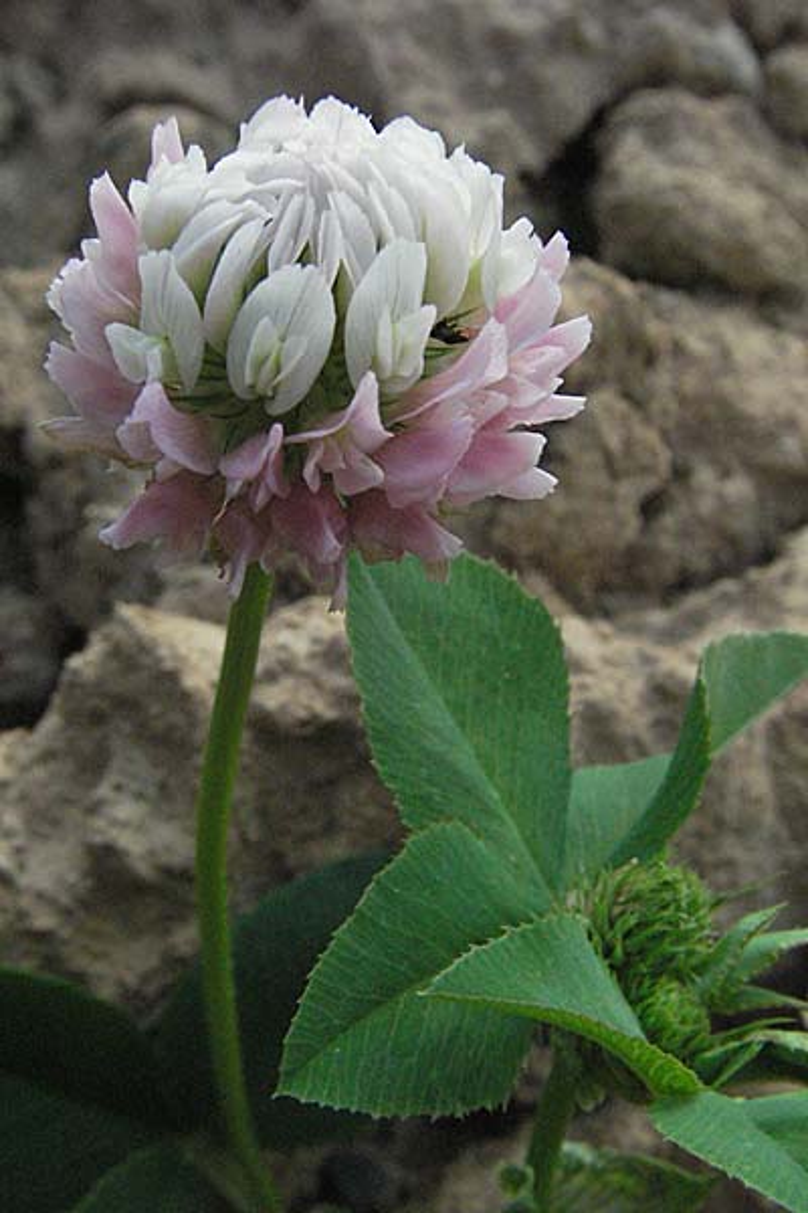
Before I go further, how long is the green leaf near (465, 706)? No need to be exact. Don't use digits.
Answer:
two centimetres
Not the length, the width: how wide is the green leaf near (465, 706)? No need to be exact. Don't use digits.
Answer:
one centimetre
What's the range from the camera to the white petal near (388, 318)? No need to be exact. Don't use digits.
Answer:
nine centimetres
